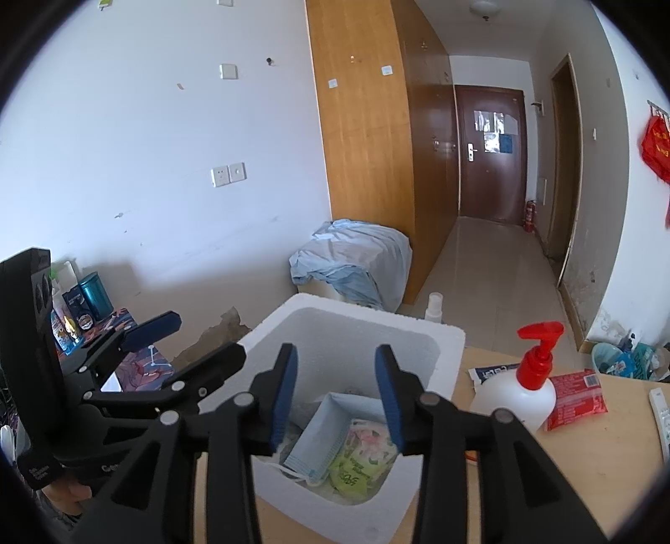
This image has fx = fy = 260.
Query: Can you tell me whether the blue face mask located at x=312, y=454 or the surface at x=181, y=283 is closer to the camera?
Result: blue face mask located at x=312, y=454
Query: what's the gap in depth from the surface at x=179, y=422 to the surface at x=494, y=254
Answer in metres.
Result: 2.227
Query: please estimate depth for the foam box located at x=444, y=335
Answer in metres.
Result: 0.191
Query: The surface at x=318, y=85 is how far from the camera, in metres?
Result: 1.279
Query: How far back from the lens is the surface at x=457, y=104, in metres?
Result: 2.655
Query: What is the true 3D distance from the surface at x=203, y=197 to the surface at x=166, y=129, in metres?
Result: 0.353
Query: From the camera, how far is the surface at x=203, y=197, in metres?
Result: 0.936
